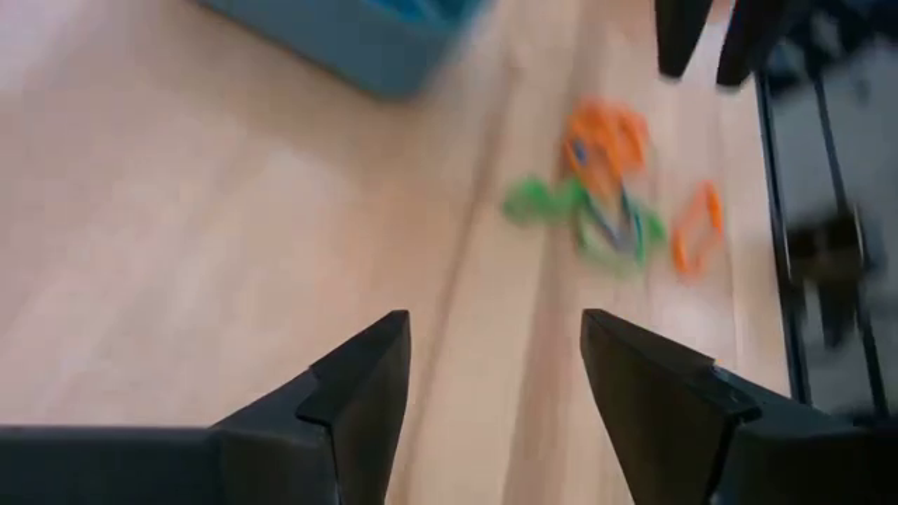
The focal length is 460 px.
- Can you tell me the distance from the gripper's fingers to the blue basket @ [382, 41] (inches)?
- 5.7 inches
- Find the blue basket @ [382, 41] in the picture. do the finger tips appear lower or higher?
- lower
